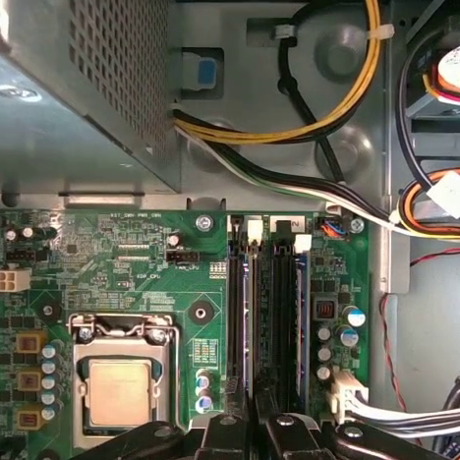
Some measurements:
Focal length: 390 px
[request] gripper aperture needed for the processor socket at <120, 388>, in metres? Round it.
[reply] 0.03 metres
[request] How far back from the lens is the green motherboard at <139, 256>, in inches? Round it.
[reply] 7 inches
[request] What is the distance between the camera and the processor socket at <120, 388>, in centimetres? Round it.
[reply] 18 centimetres
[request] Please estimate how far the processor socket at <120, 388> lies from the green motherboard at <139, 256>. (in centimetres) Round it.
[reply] 6 centimetres
